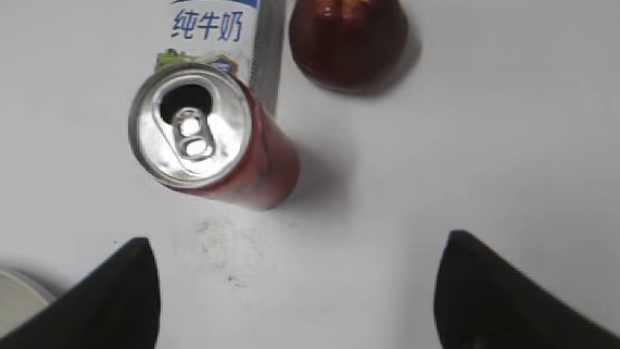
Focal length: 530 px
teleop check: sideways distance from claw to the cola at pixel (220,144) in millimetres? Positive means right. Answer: -30
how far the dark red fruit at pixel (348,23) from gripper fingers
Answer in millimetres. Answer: 195
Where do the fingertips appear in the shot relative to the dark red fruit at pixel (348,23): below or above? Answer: below
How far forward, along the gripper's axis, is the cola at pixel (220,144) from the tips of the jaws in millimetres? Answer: 103
